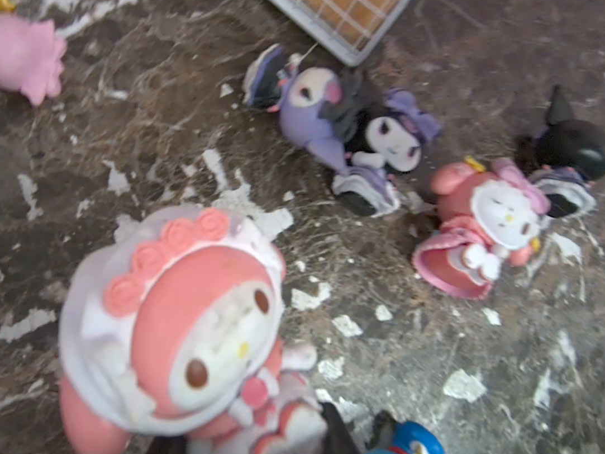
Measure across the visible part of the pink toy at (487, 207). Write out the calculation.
Actual size ≈ 6.6 cm
Edges: (464, 297), (500, 159)
Size in pixels = √((500 - 464)² + (297 - 159)²) = 143 px
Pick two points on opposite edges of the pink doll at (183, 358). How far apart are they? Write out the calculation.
Actual size ≈ 5.7 cm
Edges: (63, 367), (314, 350)
Size in pixels = √((314 - 63)² + (367 - 350)²) = 252 px
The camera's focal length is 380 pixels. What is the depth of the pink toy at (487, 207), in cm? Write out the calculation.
Distance = focal length × actual size / size in pixels = 380 × 6.6 / 143 = 17.5 cm
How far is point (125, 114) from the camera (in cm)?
18.4
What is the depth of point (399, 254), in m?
0.199
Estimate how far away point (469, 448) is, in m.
0.182
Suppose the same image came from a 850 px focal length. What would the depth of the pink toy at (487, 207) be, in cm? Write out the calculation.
Distance = focal length × actual size / size in pixels = 850 × 6.6 / 143 = 39.2 cm
